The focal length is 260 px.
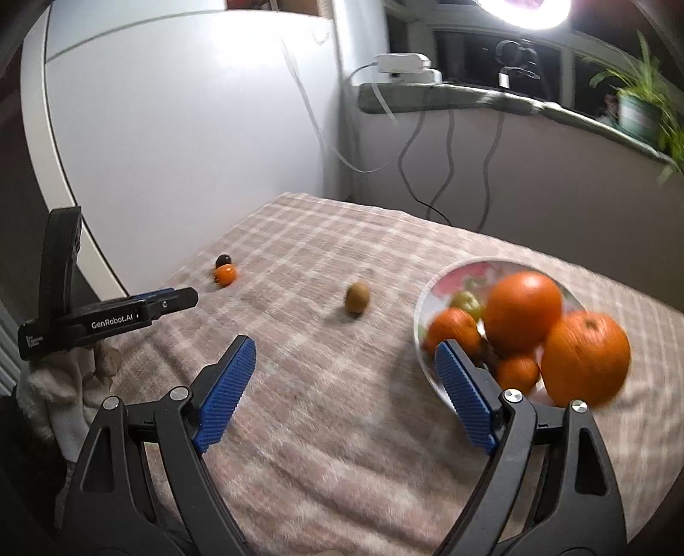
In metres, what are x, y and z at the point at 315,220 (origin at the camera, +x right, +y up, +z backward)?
(-0.043, 0.075, -0.393)

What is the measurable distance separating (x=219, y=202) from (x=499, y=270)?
42.5cm

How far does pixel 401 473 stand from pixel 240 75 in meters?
0.556

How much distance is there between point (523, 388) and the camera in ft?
0.436

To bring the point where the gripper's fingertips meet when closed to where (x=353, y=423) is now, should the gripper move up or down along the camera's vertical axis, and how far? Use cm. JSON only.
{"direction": "down", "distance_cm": 7.3}

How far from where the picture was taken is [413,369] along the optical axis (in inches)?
7.76

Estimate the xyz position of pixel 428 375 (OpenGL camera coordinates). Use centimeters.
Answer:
(5.5, -6.9, -15.7)

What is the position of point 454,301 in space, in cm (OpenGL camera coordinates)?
(8.9, -2.6, -19.9)

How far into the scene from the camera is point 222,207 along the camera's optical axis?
416 mm

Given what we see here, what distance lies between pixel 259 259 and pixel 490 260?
0.275 m

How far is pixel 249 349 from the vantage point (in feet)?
0.352

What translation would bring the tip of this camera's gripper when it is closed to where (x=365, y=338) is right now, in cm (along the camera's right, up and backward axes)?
(1.8, -2.4, -9.8)

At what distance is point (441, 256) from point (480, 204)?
0.354m

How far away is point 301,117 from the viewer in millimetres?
495

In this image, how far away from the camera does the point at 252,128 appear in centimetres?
40.8

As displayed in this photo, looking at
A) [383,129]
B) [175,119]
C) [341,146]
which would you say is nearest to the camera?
[175,119]

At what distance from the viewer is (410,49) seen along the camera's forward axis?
0.878 metres

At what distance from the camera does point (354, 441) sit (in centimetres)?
15.5

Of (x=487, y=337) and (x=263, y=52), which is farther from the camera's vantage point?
(x=263, y=52)

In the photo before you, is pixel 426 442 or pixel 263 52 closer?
pixel 426 442

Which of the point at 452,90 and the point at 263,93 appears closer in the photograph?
the point at 263,93

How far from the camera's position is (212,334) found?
24.1 centimetres

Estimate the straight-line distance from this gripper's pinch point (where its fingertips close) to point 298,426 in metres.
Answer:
0.093

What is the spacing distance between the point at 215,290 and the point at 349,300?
169mm

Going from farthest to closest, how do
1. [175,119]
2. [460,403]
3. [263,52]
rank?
1. [263,52]
2. [175,119]
3. [460,403]

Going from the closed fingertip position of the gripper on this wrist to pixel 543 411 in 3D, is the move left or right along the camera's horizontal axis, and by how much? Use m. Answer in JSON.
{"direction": "right", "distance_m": 0.064}

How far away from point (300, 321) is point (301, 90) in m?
0.491
